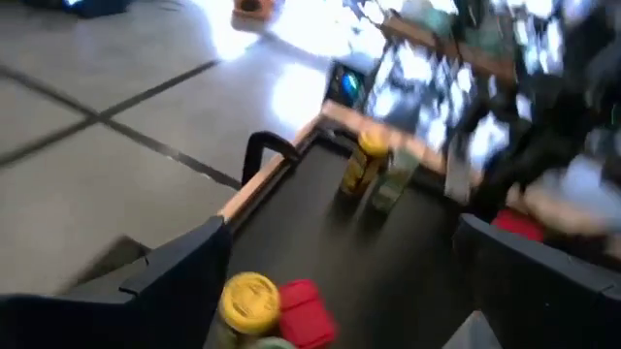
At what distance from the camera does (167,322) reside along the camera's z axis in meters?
0.067

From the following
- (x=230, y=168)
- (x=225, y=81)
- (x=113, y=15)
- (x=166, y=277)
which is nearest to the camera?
(x=166, y=277)

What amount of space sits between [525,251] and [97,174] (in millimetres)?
1781

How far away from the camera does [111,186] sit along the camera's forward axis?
4.773 feet

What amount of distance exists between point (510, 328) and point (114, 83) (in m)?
2.520

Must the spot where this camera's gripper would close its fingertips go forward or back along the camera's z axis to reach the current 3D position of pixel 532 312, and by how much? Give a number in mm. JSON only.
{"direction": "back", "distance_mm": 37}

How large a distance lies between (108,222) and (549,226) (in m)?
1.507

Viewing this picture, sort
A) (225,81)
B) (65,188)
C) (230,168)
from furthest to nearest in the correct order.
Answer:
(225,81)
(230,168)
(65,188)

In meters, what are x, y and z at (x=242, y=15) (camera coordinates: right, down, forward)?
(-0.815, -1.849, 3.569)

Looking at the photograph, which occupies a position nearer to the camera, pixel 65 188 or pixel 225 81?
pixel 65 188

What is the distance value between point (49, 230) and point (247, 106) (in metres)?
1.382

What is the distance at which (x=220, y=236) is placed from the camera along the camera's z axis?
9.2 centimetres

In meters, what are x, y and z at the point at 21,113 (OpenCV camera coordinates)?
(-1.567, -0.343, 1.671)

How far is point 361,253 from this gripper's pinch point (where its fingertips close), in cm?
38.7

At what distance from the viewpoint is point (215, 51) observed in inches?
109.88

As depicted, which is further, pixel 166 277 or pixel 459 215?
pixel 459 215

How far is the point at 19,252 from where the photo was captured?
1.139 meters

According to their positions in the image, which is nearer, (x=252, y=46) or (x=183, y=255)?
(x=183, y=255)

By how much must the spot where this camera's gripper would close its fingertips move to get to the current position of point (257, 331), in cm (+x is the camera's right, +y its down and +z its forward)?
(-5.6, 10.9, 15.0)

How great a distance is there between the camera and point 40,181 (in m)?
1.385

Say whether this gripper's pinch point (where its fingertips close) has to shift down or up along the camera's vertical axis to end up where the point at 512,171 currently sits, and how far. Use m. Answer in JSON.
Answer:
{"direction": "up", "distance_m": 0.027}

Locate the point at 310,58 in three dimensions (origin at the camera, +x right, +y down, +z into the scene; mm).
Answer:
(-34, -1200, 3162)

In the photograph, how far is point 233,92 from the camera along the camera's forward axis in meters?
2.346

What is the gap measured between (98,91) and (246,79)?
103.7 centimetres

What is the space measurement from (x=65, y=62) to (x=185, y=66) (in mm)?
775

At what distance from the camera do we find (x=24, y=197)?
1311mm

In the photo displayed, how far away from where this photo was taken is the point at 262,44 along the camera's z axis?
3134 millimetres
